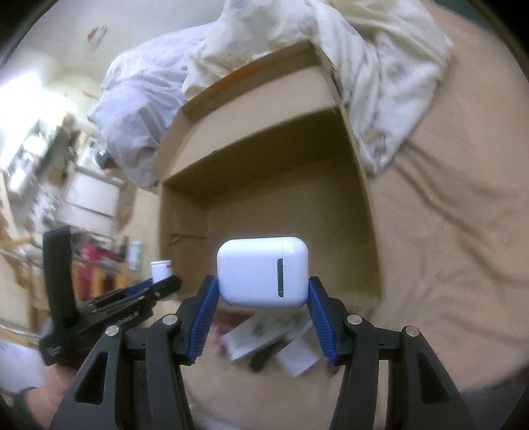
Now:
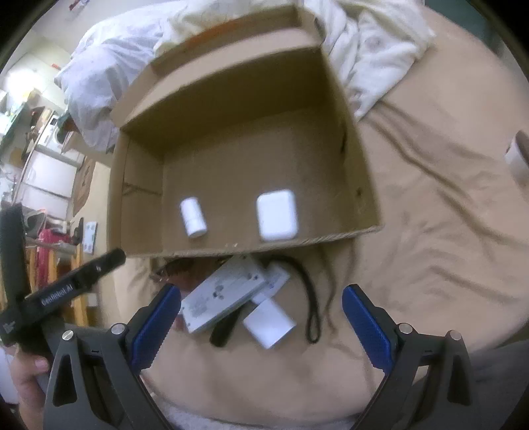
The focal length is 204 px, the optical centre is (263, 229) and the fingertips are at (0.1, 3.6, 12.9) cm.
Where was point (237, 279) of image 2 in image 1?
[274, 321]
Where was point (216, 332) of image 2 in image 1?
[254, 361]
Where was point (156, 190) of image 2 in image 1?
[202, 235]
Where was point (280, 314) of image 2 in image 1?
[307, 350]
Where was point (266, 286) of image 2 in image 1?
[298, 327]
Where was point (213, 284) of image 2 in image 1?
[254, 323]
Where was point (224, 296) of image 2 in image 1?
[262, 334]
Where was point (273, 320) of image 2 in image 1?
[301, 354]
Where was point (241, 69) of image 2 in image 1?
[266, 134]
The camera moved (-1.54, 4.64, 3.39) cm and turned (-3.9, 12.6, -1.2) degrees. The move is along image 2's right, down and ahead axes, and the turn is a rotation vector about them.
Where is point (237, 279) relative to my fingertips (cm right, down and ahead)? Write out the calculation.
Match in image 1: (274, 321)
Lens distortion: too large to triangulate
Depth ≈ 20.0 cm
Right of the camera = (x - centre x) × depth / focal length = (237 - 263) × 20.0 / 204 = -2.5 cm
Down from the camera = (y - centre y) × depth / focal length = (279 - 229) × 20.0 / 204 = 4.9 cm
Offset = (right, down, depth) - fingertips = (-2.5, 4.9, 20.0) - (0.1, 3.6, 12.9) = (-2.6, 1.3, 7.1) cm
Between the fingers? no
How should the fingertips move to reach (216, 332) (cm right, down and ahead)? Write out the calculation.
Match in image 1: (254, 361)
Lens distortion: too large to triangulate
Depth ≈ 21.5 cm
Right of the camera ≈ -5.6 cm
Down from the camera ≈ 12.2 cm
Offset = (right, down, depth) - fingertips = (-5.6, 12.2, 21.5) - (0.1, 3.6, 12.9) = (-5.7, 8.6, 8.6) cm
Between the fingers? no
